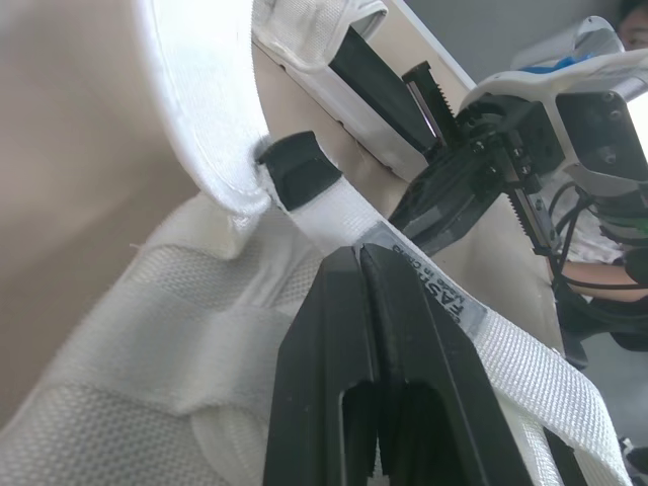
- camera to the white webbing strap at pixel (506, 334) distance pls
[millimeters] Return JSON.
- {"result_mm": 102}
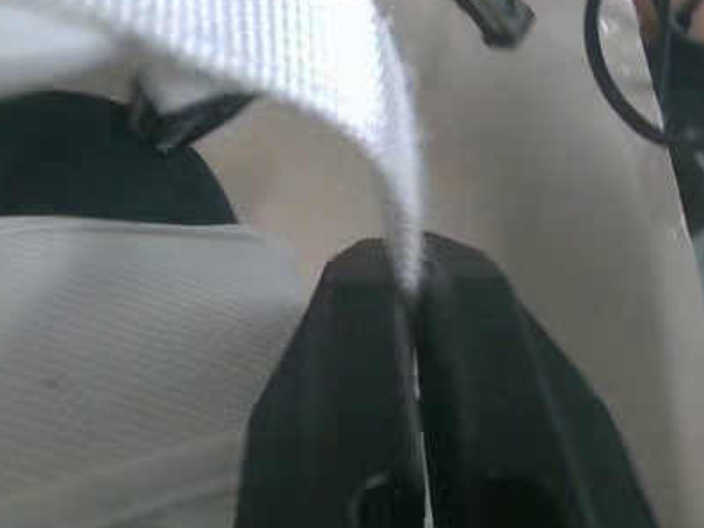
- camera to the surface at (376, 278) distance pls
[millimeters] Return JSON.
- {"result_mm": 76}
